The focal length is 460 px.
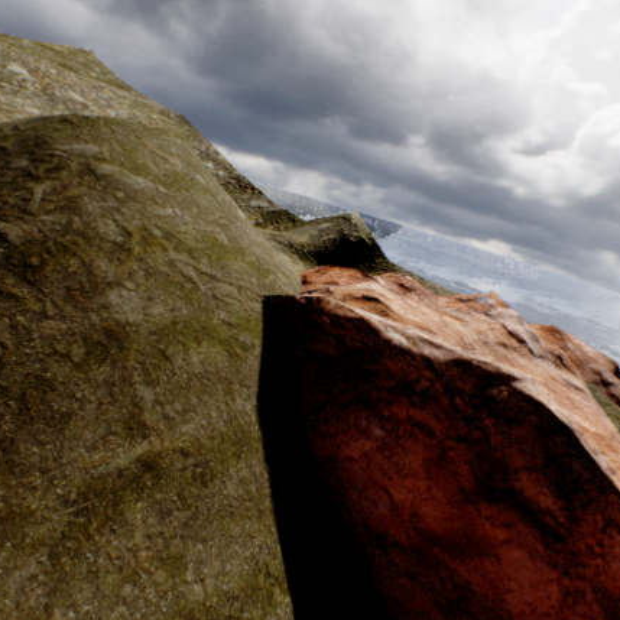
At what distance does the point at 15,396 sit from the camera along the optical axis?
1120cm

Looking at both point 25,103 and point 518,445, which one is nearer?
point 518,445

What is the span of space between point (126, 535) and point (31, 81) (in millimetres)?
42030

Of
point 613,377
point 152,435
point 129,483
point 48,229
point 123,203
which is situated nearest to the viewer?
point 129,483

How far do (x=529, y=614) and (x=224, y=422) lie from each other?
32.7 feet

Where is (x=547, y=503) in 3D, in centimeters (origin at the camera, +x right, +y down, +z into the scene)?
(674, 550, 1299)

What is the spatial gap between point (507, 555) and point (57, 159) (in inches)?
754

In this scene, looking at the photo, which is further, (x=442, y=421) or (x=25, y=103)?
(x=25, y=103)

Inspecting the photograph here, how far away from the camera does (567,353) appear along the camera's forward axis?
92.6 feet

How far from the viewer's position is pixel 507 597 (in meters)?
12.9

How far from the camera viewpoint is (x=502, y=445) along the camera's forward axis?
548 inches

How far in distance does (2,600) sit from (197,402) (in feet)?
19.8

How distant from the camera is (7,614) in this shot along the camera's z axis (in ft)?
29.7

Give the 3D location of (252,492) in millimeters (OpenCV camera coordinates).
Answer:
(-1644, 5234, 13295)

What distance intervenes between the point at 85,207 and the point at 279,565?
12.4 m

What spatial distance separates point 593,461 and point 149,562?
12.1 m

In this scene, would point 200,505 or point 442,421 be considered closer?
point 200,505

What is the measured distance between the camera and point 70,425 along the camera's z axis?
452 inches

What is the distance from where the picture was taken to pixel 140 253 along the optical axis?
49.9ft

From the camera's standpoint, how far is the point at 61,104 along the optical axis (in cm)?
3958

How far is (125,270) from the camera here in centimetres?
1453

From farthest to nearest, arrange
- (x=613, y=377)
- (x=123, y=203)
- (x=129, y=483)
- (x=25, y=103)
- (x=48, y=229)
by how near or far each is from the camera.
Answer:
1. (x=25, y=103)
2. (x=613, y=377)
3. (x=123, y=203)
4. (x=48, y=229)
5. (x=129, y=483)

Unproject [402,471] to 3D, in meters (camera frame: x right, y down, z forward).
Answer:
(2.88, 5.02, 14.27)
